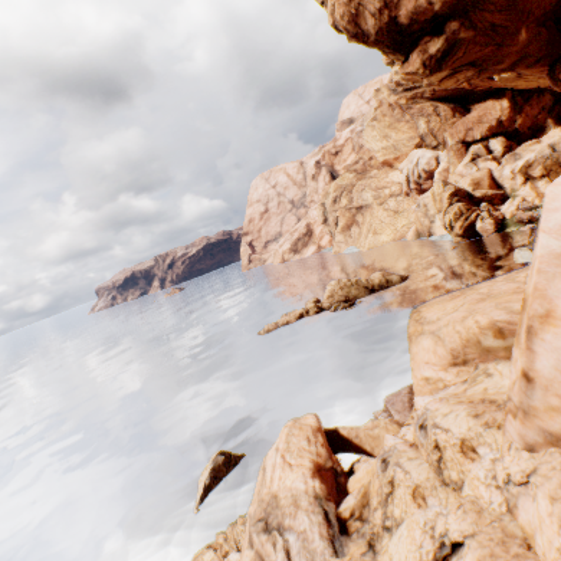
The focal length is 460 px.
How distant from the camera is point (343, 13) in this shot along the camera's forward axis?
115ft

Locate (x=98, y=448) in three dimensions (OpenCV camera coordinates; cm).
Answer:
(-1369, 1226, 3463)

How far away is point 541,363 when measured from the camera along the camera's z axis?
6.47 m

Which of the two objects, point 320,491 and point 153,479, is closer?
point 320,491

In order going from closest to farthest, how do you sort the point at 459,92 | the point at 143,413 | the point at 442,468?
1. the point at 442,468
2. the point at 143,413
3. the point at 459,92

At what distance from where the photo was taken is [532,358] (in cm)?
655

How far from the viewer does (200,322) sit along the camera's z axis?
73970 millimetres

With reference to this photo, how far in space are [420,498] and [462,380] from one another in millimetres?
2542

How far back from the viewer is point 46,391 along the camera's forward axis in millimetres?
63740

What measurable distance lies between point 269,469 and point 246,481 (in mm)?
12772

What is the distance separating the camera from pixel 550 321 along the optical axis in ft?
20.5

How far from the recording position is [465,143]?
67.9 metres

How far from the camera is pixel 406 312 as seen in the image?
132ft

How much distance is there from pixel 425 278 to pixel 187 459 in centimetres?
3185

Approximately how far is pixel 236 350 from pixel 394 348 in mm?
19866

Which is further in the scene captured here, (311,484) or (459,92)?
(459,92)

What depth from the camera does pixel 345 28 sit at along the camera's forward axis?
35.8m

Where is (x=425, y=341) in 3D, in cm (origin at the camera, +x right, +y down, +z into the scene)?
(310, 126, 1067)

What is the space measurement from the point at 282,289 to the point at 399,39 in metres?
47.0

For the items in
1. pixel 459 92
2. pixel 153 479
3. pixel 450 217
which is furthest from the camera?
pixel 459 92

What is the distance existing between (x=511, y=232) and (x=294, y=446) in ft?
174

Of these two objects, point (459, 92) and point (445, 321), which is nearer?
point (445, 321)

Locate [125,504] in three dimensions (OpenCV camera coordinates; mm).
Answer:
(-8260, 11580, 24945)
